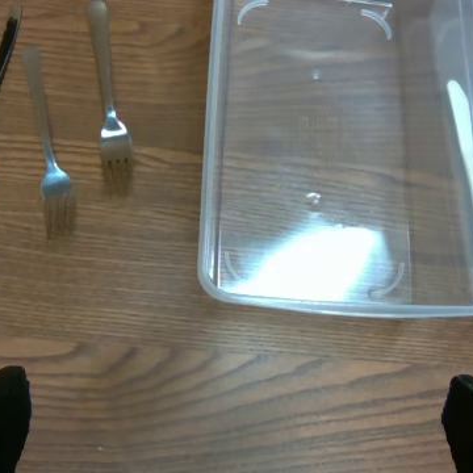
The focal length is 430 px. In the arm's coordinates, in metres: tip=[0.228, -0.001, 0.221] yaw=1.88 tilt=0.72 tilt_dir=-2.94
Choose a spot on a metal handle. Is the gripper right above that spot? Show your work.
Metal handle: pixel (104, 78)
Where the gripper would land: (208, 361)
Offset right in the picture ≈ -0.095 m
Offset up in the picture ≈ 0.233 m
Picture right, in the arm's axes = (cos(yaw), sin(yaw)) = (cos(1.88), sin(1.88)) = (-0.304, 0.953)
Picture up, in the arm's axes = (-sin(yaw), cos(yaw)) = (-0.953, -0.304)
Move = offset right × picture right + offset up × picture up = -0.095 × (-0.304, 0.953) + 0.233 × (-0.953, -0.304) = (-0.193, -0.161) m
Goal = tip + move = (0.228, -0.001) + (-0.193, -0.161) = (0.035, -0.162) m
Distance to move = √((-0.193)² + (-0.161)²) = 0.251 m
Lined up (within 0.02 m)? 0.251 ≥ 0.02, so no
